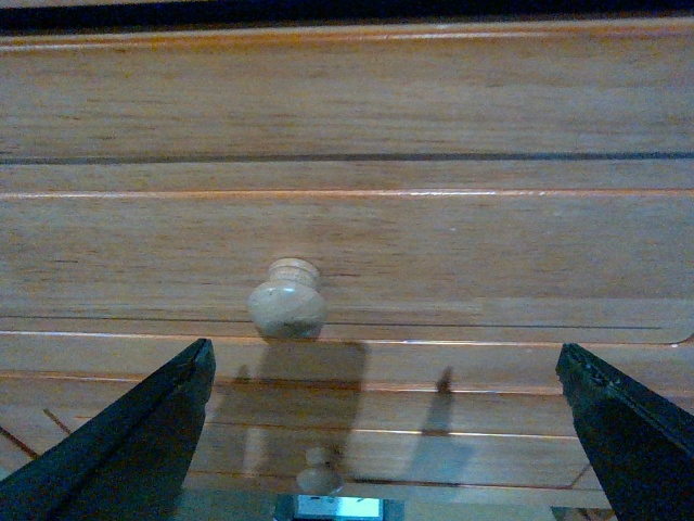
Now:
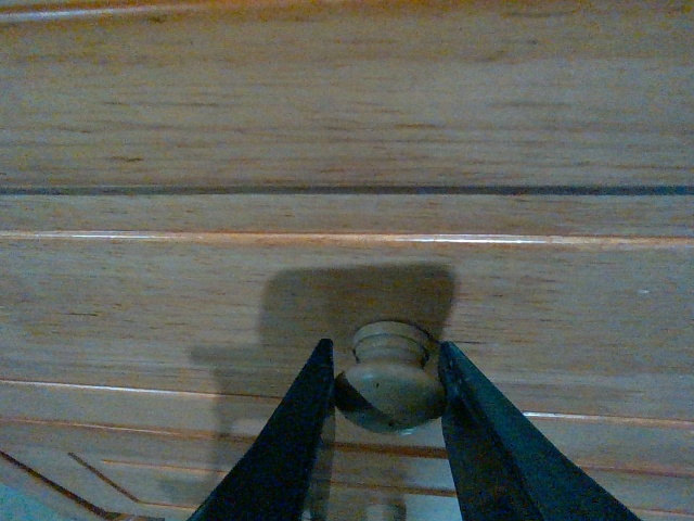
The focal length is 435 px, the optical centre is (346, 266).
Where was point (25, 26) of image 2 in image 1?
[39, 52]
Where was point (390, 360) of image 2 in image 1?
[287, 282]
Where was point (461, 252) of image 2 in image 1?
[329, 202]
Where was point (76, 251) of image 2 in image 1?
[63, 207]
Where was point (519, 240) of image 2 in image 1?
[364, 192]
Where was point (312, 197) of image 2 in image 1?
[226, 163]
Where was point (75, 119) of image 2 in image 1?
[68, 110]
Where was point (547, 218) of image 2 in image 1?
[379, 177]
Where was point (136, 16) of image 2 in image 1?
[109, 47]
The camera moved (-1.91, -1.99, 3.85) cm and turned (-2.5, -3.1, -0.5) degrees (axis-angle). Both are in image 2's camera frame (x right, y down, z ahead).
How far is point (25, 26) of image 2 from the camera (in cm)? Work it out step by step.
In image 1: (39, 52)
Lens distortion: small
Corrected for the turn = (39, 52) rotated by (2.5, 3.1, 0.5) degrees = (69, 34)
Shift in x = 69 - 25 = 44 px
Pixels from centre = 69 - 346 = -277 px
Depth = (focal length * move right - pixels from centre * move ahead) / shift = (435 * (-1.91) - (-277) * 3.85) / 44 = (-830.85 - (-1066.45)) / 44 = 235.6 / 44 = 5.4 cm
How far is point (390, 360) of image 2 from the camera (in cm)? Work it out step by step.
In image 1: (287, 282)
Lens distortion: small
Corrected for the turn = (287, 282) rotated by (2.5, 3.1, 0.5) degrees = (311, 263)
Shift in y = 263 - 360 = -97 px
Pixels from centre = 263 - 266 = -3 px
Depth = (focal length * move down - pixels from centre * move ahead) / shift = (435 * (-1.99) - (-3) * 3.85) / (-97) = (-865.65 - (-11.55)) / (-97) = -854.1 / (-97) = 8.8 cm
